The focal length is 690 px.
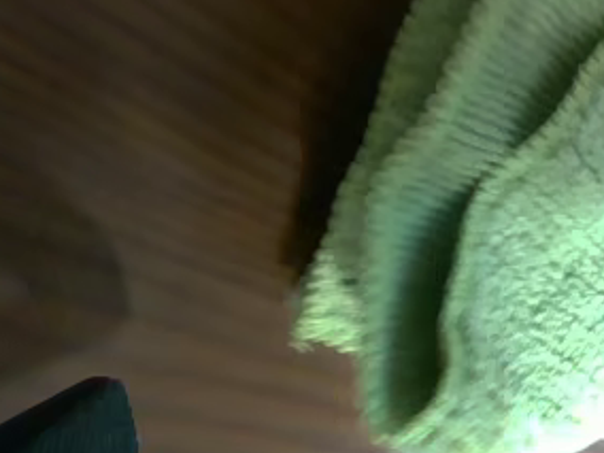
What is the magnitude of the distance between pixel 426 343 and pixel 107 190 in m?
0.05

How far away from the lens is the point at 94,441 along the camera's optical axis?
0.314 ft

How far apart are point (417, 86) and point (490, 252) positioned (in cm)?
2.8

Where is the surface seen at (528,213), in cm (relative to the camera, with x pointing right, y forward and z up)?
(3.4, 10.0, 0.2)

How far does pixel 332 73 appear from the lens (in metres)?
0.12

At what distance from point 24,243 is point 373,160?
5.0 cm

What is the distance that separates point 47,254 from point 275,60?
0.147ft

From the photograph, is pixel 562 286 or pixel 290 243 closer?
pixel 562 286

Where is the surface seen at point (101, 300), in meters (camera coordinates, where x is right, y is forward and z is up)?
(-0.030, 0.116, -0.011)

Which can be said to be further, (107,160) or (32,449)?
(107,160)

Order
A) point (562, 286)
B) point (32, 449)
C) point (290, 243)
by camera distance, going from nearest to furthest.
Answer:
point (32, 449), point (562, 286), point (290, 243)

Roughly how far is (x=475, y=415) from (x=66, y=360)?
63 mm

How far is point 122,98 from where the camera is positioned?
10.5cm

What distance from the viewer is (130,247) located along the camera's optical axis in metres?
0.12

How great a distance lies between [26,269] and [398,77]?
61mm

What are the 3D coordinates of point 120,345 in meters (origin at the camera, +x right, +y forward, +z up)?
(-0.028, 0.120, -0.019)

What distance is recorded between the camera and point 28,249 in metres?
0.11

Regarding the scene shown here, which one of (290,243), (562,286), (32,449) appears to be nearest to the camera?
(32,449)

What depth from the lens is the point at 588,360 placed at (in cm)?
10.6

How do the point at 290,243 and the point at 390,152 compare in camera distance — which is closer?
the point at 390,152

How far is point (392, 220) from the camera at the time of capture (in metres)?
0.10

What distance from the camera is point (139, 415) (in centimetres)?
12.8

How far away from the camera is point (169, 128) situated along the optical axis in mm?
111
